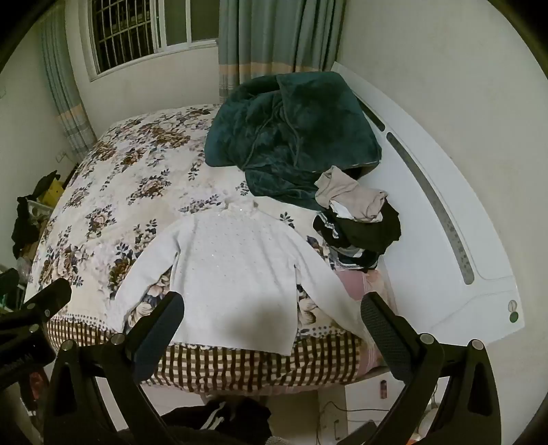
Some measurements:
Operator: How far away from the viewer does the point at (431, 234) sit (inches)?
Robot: 21.9 in.
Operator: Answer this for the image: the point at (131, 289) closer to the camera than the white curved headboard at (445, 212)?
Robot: No.
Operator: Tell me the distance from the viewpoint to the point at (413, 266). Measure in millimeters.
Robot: 620 mm.
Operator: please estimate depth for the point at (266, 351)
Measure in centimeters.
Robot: 55.3 cm.
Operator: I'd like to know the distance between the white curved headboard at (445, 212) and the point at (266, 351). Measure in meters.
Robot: 0.700 m.
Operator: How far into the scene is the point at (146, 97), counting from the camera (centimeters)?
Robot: 147.5 cm.
